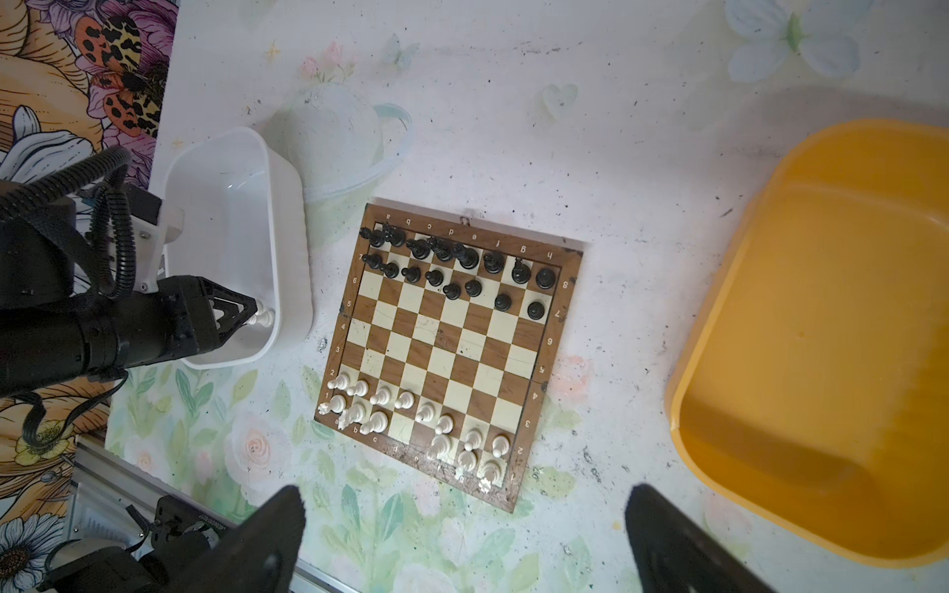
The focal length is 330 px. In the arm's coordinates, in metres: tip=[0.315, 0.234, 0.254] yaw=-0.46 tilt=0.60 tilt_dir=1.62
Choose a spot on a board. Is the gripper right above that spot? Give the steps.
Board: pixel (469, 355)
Going straight down, the gripper lands at: (539, 380)
Offset right in the image ~ -0.067 m
Offset up in the image ~ 0.021 m
Image right, in the arm's axes = (cos(yaw), sin(yaw)) = (cos(-0.46), sin(-0.46)) = (0.896, -0.444)
Image up, in the arm's axes = (-sin(yaw), cos(yaw)) = (0.444, 0.896)
Move = offset right * image right + offset up * image up = -0.067 * (0.896, -0.444) + 0.021 * (0.444, 0.896) = (-0.051, 0.049) m
Target = tip + move = (0.315, 0.234) + (-0.051, 0.049) = (0.264, 0.283) m
Distance to move = sqrt((-0.051)**2 + 0.049**2) = 0.071 m
Lined up (within 0.02 m)? 0.071 >= 0.02, so no
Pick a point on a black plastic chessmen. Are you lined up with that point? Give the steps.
Black plastic chessmen: pixel (535, 310)
Going straight down, the gripper lands at: (539, 380)
Offset right in the image ~ -0.002 m
Offset up in the image ~ 0.061 m
Image right, in the arm's axes = (cos(yaw), sin(yaw)) = (cos(-0.46), sin(-0.46)) = (0.896, -0.444)
Image up, in the arm's axes = (-sin(yaw), cos(yaw)) = (0.444, 0.896)
Move = offset right * image right + offset up * image up = -0.002 * (0.896, -0.444) + 0.061 * (0.444, 0.896) = (0.025, 0.056) m
Target = tip + move = (0.315, 0.234) + (0.025, 0.056) = (0.340, 0.290) m
Distance to move = sqrt(0.025**2 + 0.056**2) = 0.061 m
Lined up (within 0.02 m)? 0.061 >= 0.02, so no
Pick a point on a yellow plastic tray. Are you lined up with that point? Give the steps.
Yellow plastic tray: pixel (808, 390)
Going straight down, the gripper lands at: (539, 380)
Offset right in the image ~ 0.207 m
Offset up in the image ~ 0.000 m
Image right, in the arm's axes = (cos(yaw), sin(yaw)) = (cos(-0.46), sin(-0.46)) = (0.896, -0.444)
Image up, in the arm's axes = (-sin(yaw), cos(yaw)) = (0.444, 0.896)
Move = offset right * image right + offset up * image up = 0.207 * (0.896, -0.444) + 0.000 * (0.444, 0.896) = (0.185, -0.092) m
Target = tip + move = (0.315, 0.234) + (0.185, -0.092) = (0.500, 0.142) m
Distance to move = sqrt(0.185**2 + (-0.092)**2) = 0.207 m
Lined up (within 0.02 m)? 0.207 >= 0.02, so no
